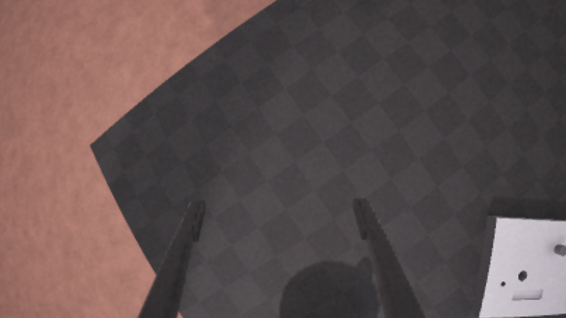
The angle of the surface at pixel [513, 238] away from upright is 90 deg.
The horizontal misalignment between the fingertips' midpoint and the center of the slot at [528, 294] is 24cm.
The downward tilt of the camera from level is 80 deg.
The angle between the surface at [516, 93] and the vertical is 90 deg.
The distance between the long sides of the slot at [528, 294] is 1cm.
